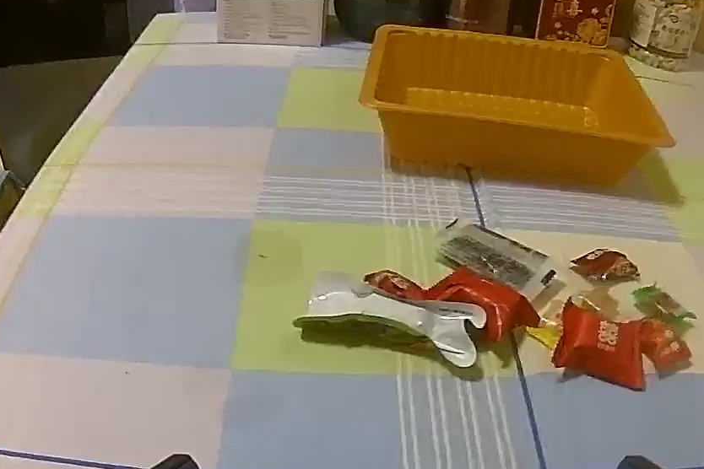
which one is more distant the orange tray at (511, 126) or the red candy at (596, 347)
the orange tray
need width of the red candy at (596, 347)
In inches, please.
1.4in
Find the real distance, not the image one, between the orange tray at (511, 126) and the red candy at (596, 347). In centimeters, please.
21.6cm
